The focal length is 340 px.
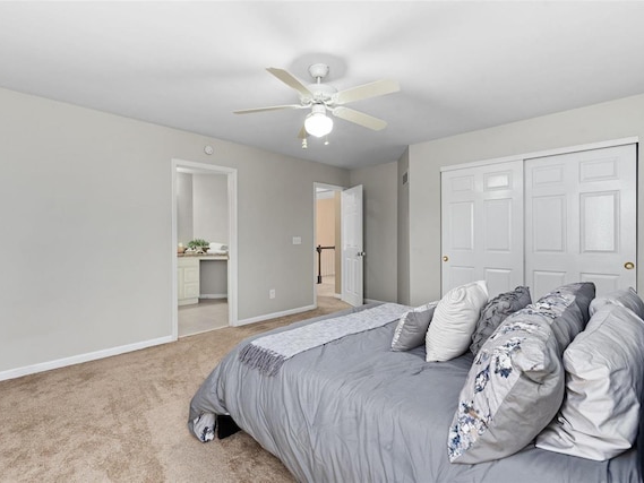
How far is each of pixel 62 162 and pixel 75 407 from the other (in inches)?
83.0

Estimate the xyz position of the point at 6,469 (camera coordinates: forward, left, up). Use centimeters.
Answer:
(175, 161, -117)

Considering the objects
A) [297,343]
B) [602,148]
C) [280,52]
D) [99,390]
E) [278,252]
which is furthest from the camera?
[278,252]

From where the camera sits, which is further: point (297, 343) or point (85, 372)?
point (85, 372)

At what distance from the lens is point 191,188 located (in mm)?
7031

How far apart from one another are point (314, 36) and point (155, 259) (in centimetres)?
279

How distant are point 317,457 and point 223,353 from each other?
232 centimetres

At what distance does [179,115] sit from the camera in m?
3.43

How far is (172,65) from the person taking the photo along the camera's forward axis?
242 centimetres

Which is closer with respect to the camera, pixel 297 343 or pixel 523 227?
pixel 297 343

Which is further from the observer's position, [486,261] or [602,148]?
[486,261]

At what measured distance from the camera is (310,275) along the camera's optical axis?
5.41 m

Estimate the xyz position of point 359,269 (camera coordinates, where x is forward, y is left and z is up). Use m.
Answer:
(5.55, -0.60, -0.46)

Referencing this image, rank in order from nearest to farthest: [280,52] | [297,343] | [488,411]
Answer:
[488,411] → [297,343] → [280,52]

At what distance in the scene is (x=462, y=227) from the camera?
4.03 metres

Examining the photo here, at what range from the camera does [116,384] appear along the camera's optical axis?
2746 millimetres

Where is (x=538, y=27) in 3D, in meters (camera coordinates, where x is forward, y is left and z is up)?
(2.03, -1.27, 1.26)

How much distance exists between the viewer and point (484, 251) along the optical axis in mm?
3878

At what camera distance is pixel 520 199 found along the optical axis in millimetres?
3641

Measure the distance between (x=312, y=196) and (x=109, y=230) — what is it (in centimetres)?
287

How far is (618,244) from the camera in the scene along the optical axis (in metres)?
3.12

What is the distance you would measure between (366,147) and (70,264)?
3575 mm

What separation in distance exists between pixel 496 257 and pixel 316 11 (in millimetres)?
3094
